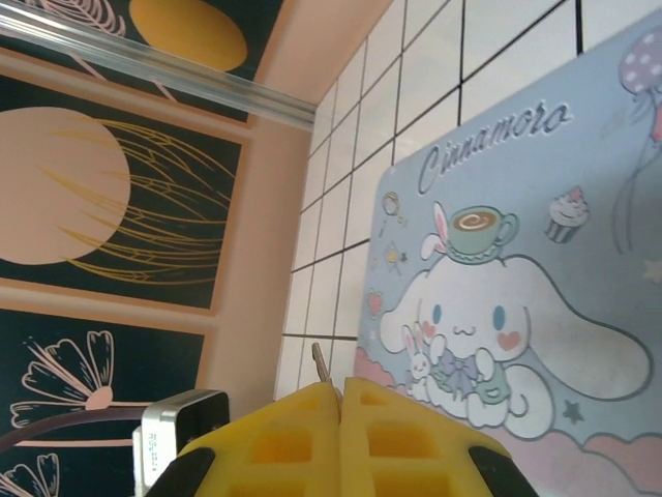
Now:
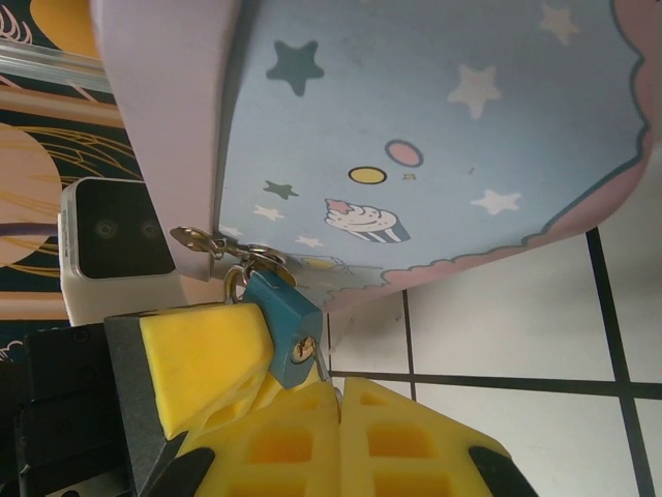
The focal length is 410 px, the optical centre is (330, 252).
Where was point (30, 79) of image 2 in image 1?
[115, 71]
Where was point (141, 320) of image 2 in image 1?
moved
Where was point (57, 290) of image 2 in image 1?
[112, 292]
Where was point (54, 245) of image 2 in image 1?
[115, 246]
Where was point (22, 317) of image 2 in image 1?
[75, 315]
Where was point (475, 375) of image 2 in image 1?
out of view
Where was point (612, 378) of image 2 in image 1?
out of view
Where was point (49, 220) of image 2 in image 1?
[113, 218]
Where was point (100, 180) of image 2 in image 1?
moved
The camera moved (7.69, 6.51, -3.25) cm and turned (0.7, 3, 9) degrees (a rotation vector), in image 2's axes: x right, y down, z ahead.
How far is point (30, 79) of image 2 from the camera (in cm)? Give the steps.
In image 1: (115, 71)
Lens distortion: small
Corrected for the turn = (115, 71) rotated by (-0.7, -3, -9) degrees = (62, 110)
Disparity in x = 62 - 30 = 32 px
Pixels from centre = 62 - 330 = -268 px
Depth = (focal length * move right - pixels from centre * move ahead) / disparity = (410 * 7.69 - (-268) * (-3.25)) / 32 = (3152.9 - 871) / 32 = 2281.9 / 32 = 71.3 cm
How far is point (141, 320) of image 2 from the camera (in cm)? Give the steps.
In image 1: it moved, so can't triangulate
Estimated depth: about 11.7 cm
